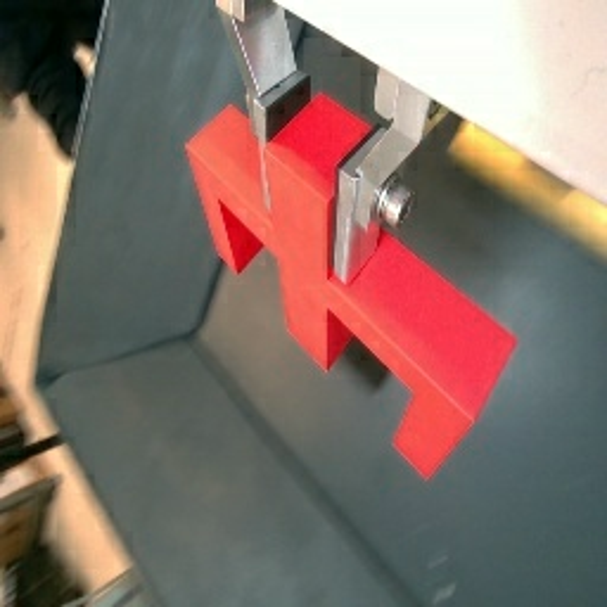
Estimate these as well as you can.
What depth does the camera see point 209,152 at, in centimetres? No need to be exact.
18 centimeters

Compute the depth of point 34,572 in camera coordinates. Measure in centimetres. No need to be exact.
110 centimeters

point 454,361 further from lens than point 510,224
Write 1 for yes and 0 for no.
0

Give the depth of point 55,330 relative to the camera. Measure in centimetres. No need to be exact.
53 centimeters

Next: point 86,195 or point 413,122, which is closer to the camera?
point 413,122

